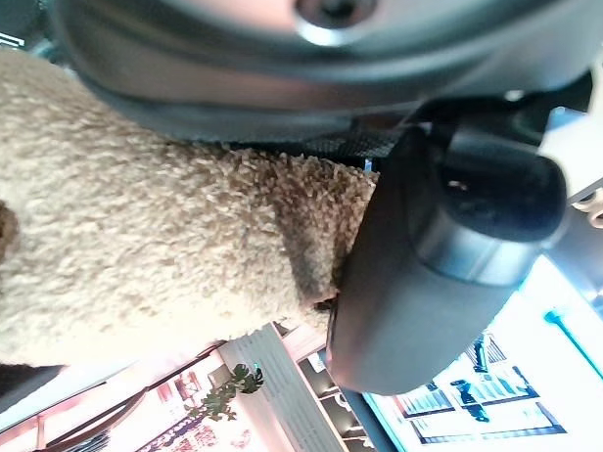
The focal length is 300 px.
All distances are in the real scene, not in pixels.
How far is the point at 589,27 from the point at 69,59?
0.261 ft

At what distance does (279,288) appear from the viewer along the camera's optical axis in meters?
0.083

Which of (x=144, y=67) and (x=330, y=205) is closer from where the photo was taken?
(x=144, y=67)

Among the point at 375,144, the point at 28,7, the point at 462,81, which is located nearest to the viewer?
the point at 462,81

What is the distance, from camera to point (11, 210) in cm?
7.6

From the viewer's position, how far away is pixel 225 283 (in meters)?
0.084

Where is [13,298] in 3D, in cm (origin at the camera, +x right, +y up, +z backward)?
(-7.1, -1.8, -7.5)

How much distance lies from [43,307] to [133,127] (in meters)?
0.052

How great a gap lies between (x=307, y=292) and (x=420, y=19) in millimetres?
66

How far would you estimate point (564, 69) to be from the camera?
0.045 m

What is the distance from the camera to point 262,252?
8.0 centimetres

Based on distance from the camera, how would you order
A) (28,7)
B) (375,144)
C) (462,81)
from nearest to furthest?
(462,81)
(375,144)
(28,7)

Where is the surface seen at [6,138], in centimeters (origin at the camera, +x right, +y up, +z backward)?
(-7.1, 2.1, -7.4)

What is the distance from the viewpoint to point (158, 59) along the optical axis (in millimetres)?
51

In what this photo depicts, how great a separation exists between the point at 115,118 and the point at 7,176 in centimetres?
2.9

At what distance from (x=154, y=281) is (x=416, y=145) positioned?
0.248ft

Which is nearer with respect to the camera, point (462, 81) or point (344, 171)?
point (462, 81)

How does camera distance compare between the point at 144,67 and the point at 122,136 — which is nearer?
the point at 144,67

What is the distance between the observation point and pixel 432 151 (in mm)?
53

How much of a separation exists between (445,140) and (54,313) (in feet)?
0.326

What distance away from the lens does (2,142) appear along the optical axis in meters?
0.074

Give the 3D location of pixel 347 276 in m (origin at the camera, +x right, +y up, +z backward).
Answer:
(0.013, -0.013, -0.078)

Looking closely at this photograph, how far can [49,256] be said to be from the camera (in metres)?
0.078
